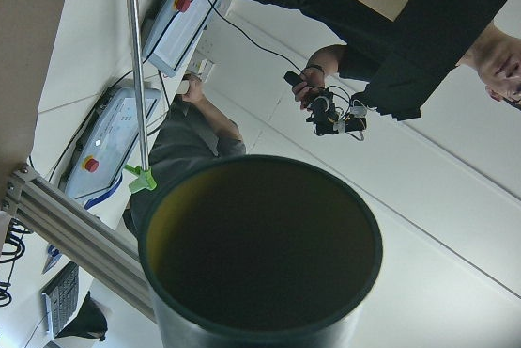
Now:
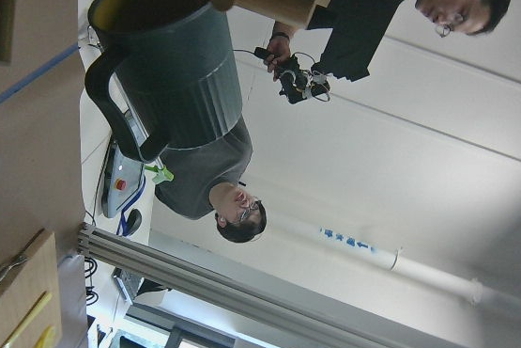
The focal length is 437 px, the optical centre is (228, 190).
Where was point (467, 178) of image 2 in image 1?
[453, 300]
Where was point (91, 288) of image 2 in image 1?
[6, 286]
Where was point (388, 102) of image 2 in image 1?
[389, 198]
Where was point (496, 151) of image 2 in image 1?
[488, 279]
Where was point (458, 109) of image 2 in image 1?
[459, 224]
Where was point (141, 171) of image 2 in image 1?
[119, 166]
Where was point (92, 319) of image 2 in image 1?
out of view
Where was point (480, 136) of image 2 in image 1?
[475, 259]
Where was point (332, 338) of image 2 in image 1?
out of view
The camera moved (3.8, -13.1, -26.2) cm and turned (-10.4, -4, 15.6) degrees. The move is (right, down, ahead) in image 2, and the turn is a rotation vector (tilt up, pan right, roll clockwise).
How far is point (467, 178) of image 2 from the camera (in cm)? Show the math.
In image 1: (453, 300)
Lens distortion: small
Corrected for the turn = (453, 300) rotated by (10.4, 4, -15.6) degrees = (500, 153)
Parallax in x = 500 − 467 = 33 px
Pixels from centre = 500 − 228 = 272 px
Depth = (focal length × move right − pixels from centre × move ahead) ÷ parallax = (437 × 3.8 − 272 × (-26.2)) ÷ 33 = (1660.6 − (-7126.4)) ÷ 33 = 8787 ÷ 33 = 266.3 cm
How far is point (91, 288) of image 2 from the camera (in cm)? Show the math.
In image 1: (6, 286)
Lens distortion: small
Corrected for the turn = (6, 286) rotated by (10.4, 4, -15.6) degrees = (71, 253)
Parallax in y = 253 − 288 = -35 px
Pixels from centre = 253 − 190 = 63 px
Depth = (focal length × move down − pixels from centre × move ahead) ÷ parallax = (437 × (-13.1) − 63 × (-26.2)) ÷ (-35) = (-5724.7 − (-1650.6)) ÷ (-35) = -4074.1 ÷ (-35) = 116.4 cm
